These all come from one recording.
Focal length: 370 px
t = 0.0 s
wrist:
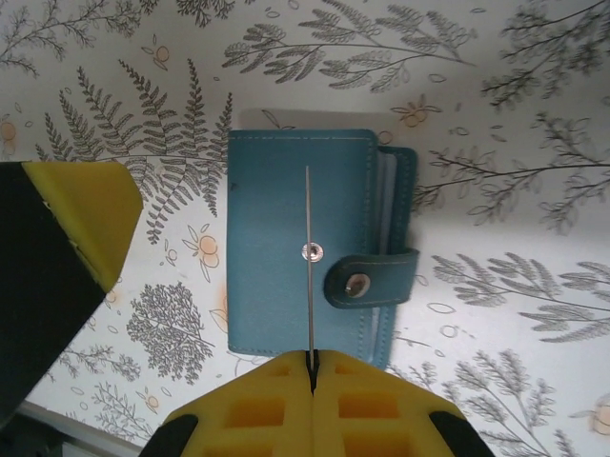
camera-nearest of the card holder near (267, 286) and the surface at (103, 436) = the card holder near (267, 286)
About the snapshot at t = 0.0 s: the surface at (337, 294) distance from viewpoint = 132 mm
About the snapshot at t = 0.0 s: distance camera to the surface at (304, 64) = 165 mm
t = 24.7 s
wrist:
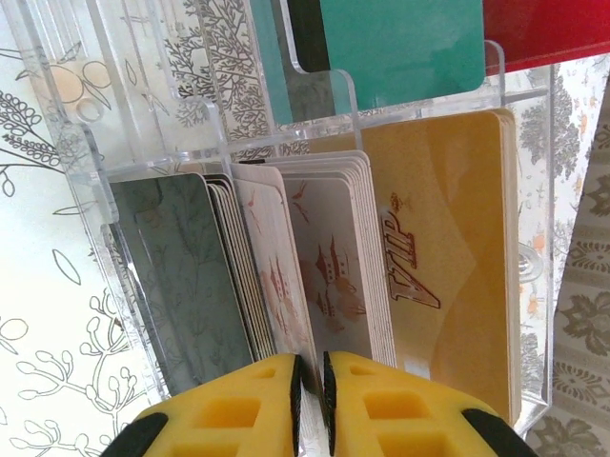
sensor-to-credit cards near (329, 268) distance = 94 mm
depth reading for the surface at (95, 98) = 118 mm
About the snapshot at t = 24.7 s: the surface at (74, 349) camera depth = 124 mm
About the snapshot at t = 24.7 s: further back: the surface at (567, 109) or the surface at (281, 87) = the surface at (567, 109)
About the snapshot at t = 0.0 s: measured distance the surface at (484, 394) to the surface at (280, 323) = 97 mm
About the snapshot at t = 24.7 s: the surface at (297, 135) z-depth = 158 mm
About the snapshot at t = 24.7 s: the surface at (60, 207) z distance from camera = 116 mm
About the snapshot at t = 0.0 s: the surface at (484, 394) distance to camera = 165 mm
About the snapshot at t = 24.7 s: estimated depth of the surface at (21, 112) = 108 mm
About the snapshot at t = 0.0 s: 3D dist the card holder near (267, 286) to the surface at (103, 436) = 187 mm
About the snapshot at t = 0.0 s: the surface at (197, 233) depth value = 199 mm
